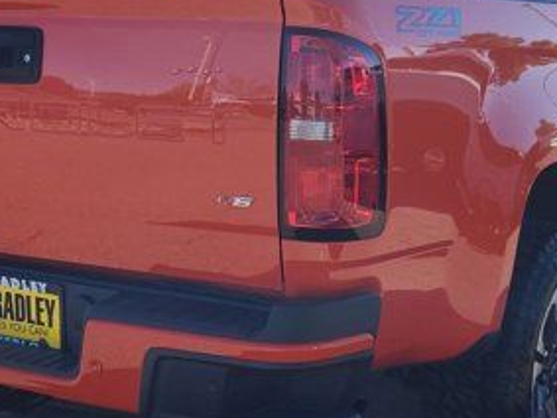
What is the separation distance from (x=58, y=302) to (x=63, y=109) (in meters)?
0.51

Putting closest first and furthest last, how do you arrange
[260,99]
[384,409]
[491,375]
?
1. [260,99]
2. [491,375]
3. [384,409]

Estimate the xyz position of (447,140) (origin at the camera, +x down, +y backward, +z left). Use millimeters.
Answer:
(-172, -2944, -428)

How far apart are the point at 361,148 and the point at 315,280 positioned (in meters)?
0.33

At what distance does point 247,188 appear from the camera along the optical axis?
278cm

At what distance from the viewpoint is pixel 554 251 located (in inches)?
137

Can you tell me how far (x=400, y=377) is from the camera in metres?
3.47

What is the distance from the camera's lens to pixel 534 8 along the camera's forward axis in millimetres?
3407

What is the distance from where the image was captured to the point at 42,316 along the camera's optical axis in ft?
10.3

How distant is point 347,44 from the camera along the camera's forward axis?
2706 mm

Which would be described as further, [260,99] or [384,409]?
[384,409]

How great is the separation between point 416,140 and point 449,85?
0.65 ft

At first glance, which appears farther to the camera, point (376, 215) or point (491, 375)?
point (491, 375)

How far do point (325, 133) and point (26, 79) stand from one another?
0.85m

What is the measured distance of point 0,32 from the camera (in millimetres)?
3083

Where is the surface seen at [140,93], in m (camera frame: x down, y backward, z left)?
(-0.29, -2.88, 0.34)

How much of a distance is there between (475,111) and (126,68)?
0.91 meters

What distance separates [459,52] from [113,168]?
94cm

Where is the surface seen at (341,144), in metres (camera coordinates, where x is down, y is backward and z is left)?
(-0.15, -2.73, -0.15)

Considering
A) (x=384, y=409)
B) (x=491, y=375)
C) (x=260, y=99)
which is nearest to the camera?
(x=260, y=99)

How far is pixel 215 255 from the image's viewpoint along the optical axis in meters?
2.86

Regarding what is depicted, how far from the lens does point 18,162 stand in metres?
3.11
